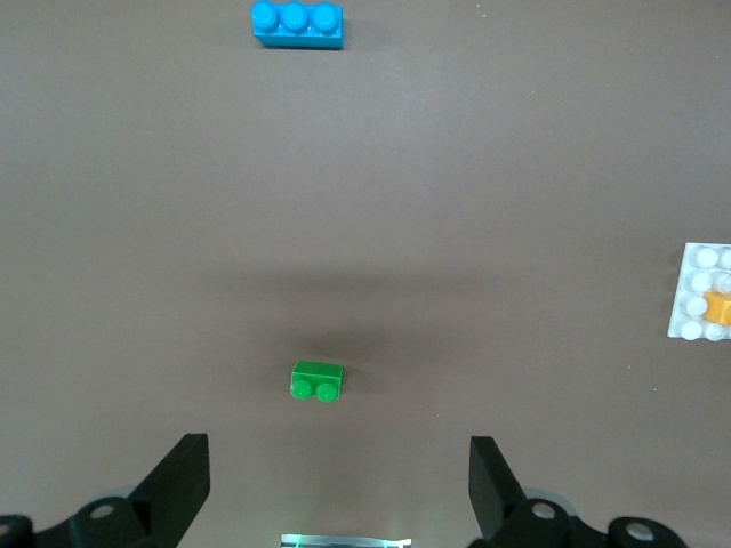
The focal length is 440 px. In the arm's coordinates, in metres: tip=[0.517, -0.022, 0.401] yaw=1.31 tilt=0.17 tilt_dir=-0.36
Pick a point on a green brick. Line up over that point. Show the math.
Green brick: pixel (316, 380)
Going straight down, the gripper lands at: (366, 246)
Offset right in the image ≈ -0.064 m
Offset up in the image ≈ -0.164 m
Image right, in the arm's axes = (cos(yaw), sin(yaw)) = (cos(1.31), sin(1.31)) = (0.258, 0.966)
Image up, in the arm's axes = (-sin(yaw), cos(yaw)) = (-0.966, 0.258)
Move = offset right × image right + offset up × image up = -0.064 × (0.258, 0.966) + (-0.164) × (-0.966, 0.258) = (0.142, -0.104) m
Goal = tip + move = (0.517, -0.022) + (0.142, -0.104) = (0.659, -0.126) m
Distance to move = √(0.142² + (-0.104)²) = 0.176 m
Lined up to begin with (within 0.02 m)? 0.176 ≥ 0.02, so no
